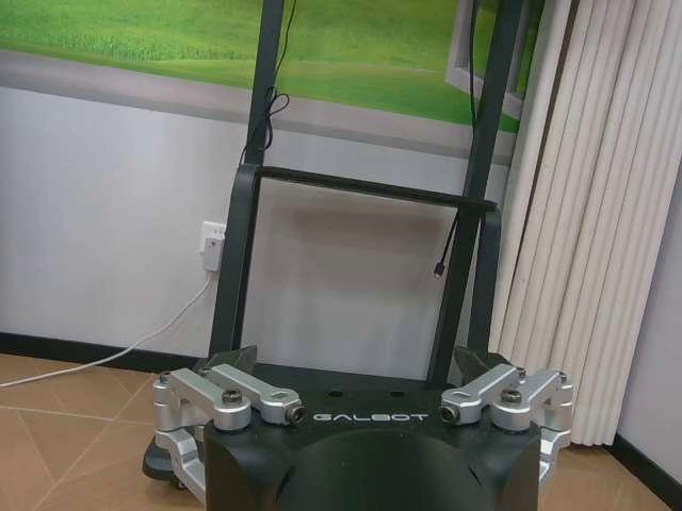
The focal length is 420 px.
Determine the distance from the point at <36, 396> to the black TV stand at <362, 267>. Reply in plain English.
roughly 82.3 centimetres

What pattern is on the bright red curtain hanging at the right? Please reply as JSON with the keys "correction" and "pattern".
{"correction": "The curtain is not bright red; it is a pale cream or off-white.", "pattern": "No printed pattern, just vertical folds"}

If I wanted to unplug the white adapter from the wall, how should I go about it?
Hold the adapter by its body and pull it straight out of the socket rather than tugging on the cable.

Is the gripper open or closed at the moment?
The gripper is open, with its two fingers spread well apart.

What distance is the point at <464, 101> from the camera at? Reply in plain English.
Roughly 104.9 centimetres from the viewpoint.

